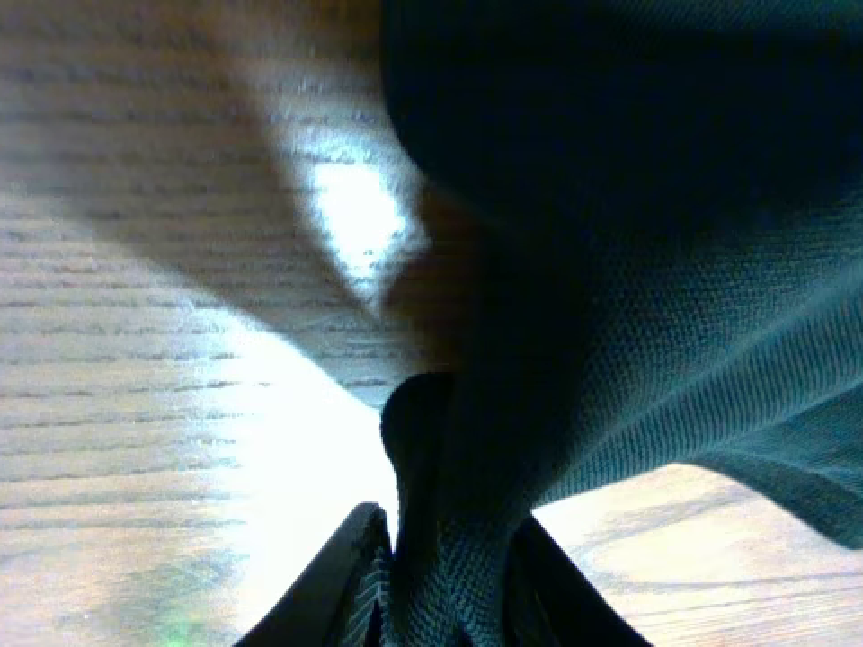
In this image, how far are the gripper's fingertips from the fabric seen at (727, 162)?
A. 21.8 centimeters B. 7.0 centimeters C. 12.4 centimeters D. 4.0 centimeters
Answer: B.
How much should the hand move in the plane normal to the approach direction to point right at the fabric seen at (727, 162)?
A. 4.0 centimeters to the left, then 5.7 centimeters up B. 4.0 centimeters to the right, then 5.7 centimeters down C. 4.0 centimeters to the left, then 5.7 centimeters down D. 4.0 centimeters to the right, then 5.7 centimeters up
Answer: D.
